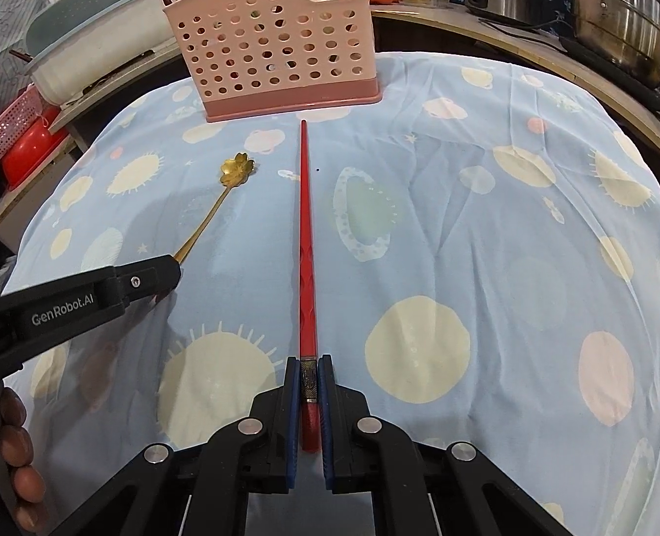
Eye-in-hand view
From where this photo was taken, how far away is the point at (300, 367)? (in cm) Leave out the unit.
11.1
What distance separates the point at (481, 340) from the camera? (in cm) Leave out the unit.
12.0
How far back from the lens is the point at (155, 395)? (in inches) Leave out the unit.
4.8
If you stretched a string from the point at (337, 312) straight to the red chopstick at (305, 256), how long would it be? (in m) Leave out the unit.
0.034
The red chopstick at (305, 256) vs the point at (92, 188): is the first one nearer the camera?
Yes
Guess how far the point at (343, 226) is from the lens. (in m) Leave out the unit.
0.167
